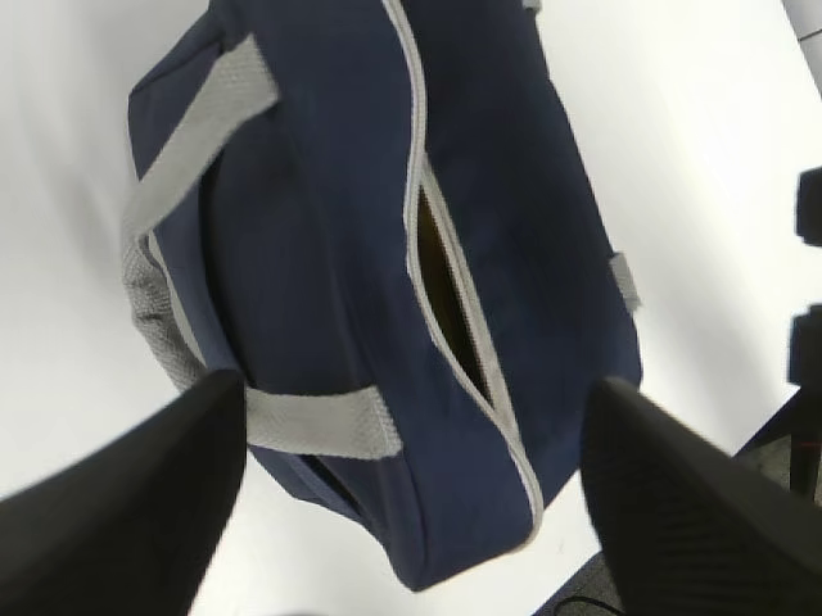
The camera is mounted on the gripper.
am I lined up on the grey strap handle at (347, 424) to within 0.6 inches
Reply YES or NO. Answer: NO
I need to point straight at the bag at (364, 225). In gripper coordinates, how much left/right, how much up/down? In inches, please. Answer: left by 0.6 inches, up by 1.1 inches
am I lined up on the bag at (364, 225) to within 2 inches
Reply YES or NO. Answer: YES
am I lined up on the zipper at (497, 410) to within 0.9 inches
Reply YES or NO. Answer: NO
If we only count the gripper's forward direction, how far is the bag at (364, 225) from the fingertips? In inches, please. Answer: 2.4 inches
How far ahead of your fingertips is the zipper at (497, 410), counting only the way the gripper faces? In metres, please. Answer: 0.070 metres
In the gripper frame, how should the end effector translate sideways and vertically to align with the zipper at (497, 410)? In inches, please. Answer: right by 1.0 inches, down by 1.4 inches
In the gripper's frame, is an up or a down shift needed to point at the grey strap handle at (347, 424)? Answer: down
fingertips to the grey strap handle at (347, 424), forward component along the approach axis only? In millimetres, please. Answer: 45 millimetres
